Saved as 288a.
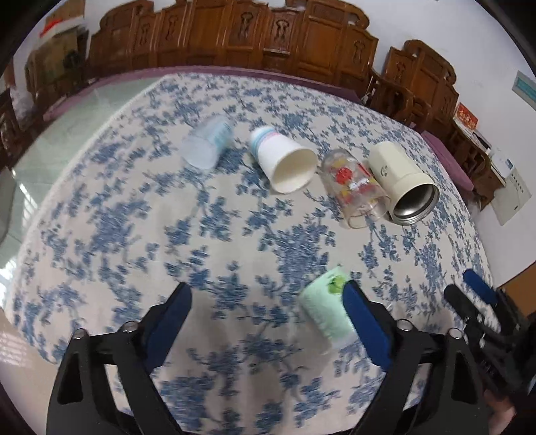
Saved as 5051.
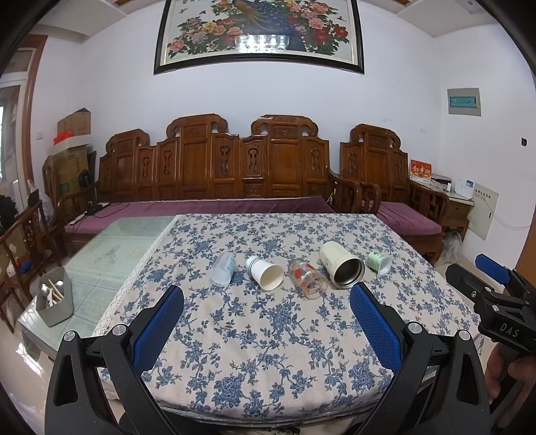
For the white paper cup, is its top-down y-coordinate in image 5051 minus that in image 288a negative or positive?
positive

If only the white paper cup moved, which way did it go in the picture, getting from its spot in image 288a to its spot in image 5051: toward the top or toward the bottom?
toward the bottom

